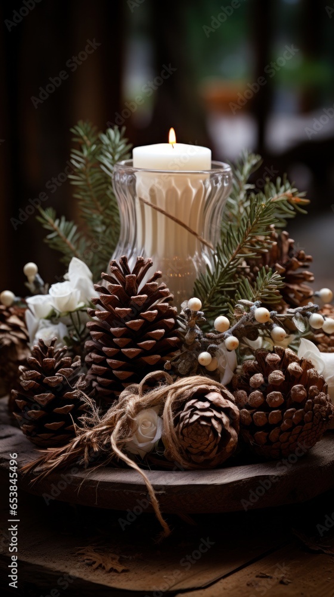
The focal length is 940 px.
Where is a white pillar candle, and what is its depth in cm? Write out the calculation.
Pixel: (175, 204)
Edge pixels: (170, 130), (176, 303)
Apparent size = √((176 − 170)² + (303 − 130)²) = 173 px
Real size ≈ 12.1 cm
Depth = focal length × real size / apparent size = 940 × 12.1 / 173 = 65.7 cm
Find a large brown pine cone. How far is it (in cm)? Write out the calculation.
Pixel: (129, 329)
Edge pixels: (107, 405), (147, 259)
Apparent size = √((147 − 107)² + (405 − 259)²) = 151 px
Real size ≈ 9.7 cm
Depth = focal length × real size / apparent size = 940 × 9.7 / 151 = 60.4 cm
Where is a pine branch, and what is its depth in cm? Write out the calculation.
Pixel: (90, 199)
Edge pixels: (93, 276), (101, 133)
Apparent size = √((101 − 93)² + (276 − 133)²) = 143 px
Real size ≈ 11.5 cm
Depth = focal length × real size / apparent size = 940 × 11.5 / 143 = 75.6 cm
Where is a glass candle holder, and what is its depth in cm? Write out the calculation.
Pixel: (172, 219)
Edge pixels: (163, 171), (183, 299)
Apparent size = √((183 − 163)² + (299 − 171)²) = 130 px
Real size ≈ 9.1 cm
Depth = focal length × real size / apparent size = 940 × 9.1 / 130 = 65.8 cm
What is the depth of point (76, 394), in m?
0.601
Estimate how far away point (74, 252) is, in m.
0.754
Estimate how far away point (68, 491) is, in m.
0.575
